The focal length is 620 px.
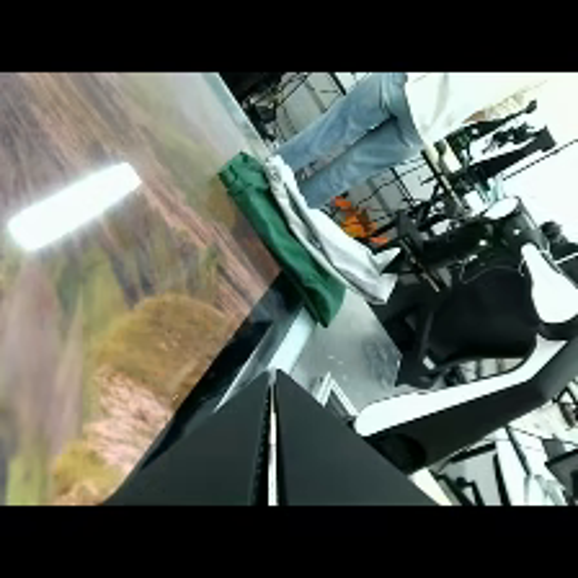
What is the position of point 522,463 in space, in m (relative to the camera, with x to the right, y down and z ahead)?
(0.681, 0.443, 1.667)

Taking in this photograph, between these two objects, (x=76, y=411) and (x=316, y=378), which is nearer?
(x=76, y=411)

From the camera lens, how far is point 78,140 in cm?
77.9

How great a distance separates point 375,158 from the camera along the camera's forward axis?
7.530 feet

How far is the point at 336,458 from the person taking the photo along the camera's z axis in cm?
12.5

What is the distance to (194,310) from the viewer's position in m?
0.82

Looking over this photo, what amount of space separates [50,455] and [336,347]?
38.86 inches

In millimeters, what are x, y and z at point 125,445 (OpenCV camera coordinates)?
(-146, 148, 627)

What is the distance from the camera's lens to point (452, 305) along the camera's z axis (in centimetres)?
194.4

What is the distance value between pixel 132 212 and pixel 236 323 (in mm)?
213

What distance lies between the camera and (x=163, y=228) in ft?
2.77

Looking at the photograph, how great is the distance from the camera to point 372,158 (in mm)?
2297

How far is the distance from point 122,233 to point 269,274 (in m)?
0.32

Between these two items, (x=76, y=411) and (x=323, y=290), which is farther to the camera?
(x=323, y=290)

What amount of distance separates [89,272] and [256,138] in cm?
62.6

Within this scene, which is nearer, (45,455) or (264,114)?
(45,455)

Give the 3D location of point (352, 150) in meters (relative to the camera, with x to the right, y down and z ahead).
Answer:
(0.309, -0.553, 2.318)

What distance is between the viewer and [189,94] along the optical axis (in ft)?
3.52

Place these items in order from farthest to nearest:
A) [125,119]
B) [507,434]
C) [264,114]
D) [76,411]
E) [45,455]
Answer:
1. [264,114]
2. [507,434]
3. [125,119]
4. [76,411]
5. [45,455]

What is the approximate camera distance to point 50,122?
2.458 ft

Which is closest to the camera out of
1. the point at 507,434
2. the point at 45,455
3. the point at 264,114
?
the point at 45,455

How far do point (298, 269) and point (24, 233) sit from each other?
1.667ft

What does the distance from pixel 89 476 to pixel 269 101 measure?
258.9 centimetres
